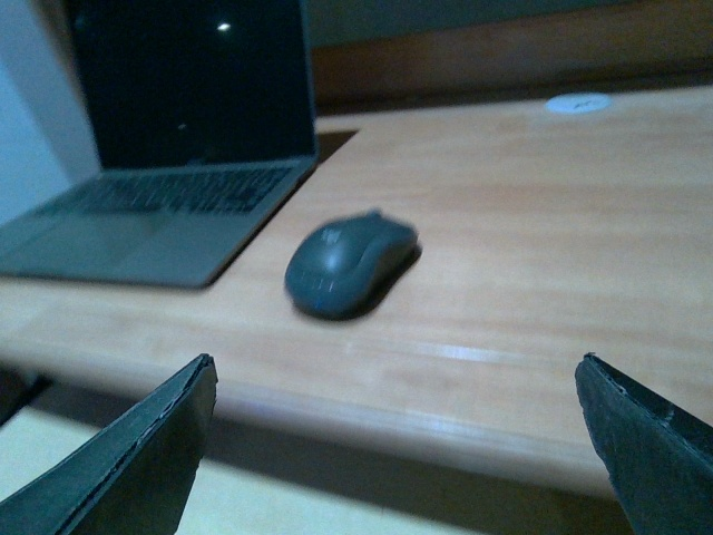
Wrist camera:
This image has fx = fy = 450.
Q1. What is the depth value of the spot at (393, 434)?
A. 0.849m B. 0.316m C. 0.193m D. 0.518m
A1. C

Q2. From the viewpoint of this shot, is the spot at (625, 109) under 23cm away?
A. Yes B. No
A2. B

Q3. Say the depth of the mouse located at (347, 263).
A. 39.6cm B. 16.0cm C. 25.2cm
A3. C

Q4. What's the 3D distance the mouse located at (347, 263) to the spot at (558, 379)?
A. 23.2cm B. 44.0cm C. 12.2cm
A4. C

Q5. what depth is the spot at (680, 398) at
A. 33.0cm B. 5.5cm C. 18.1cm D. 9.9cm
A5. C

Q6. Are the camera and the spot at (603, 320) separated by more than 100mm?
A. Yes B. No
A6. A

